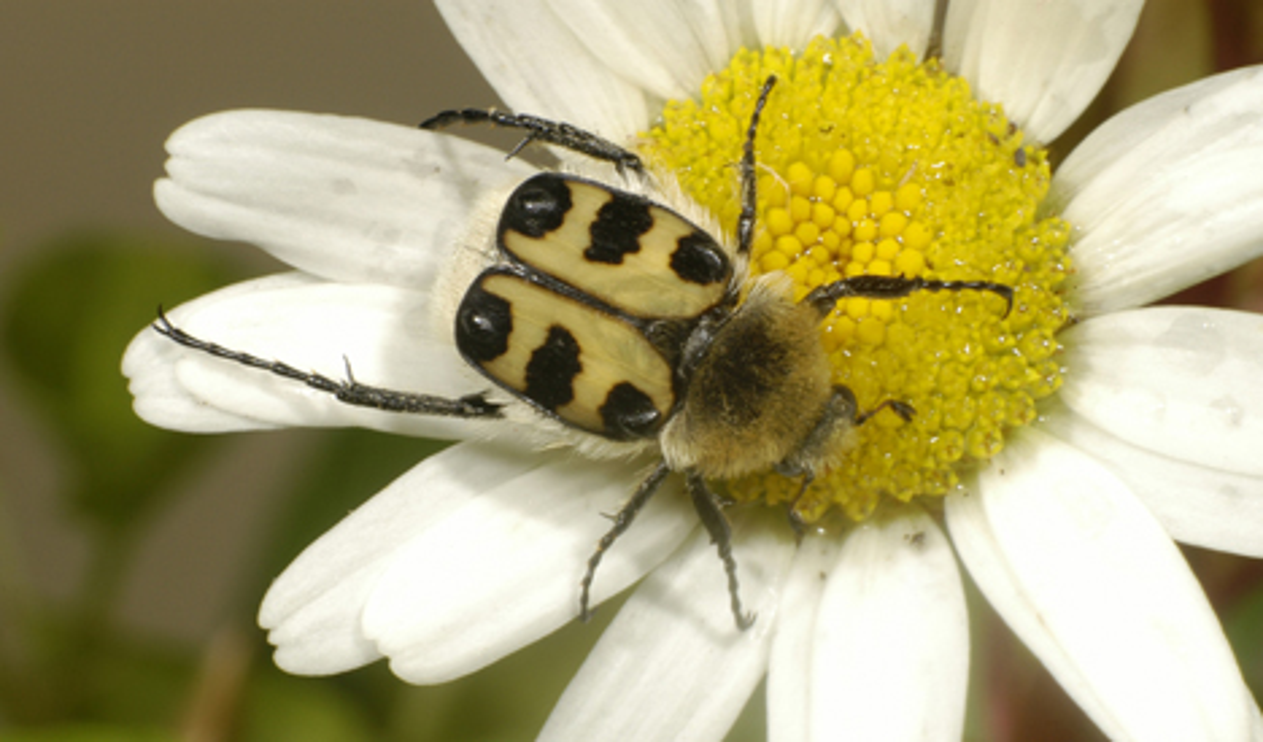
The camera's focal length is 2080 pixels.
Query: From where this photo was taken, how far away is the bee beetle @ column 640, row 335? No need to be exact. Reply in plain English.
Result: The bee beetle @ column 640, row 335 is at a depth of 6 centimeters.
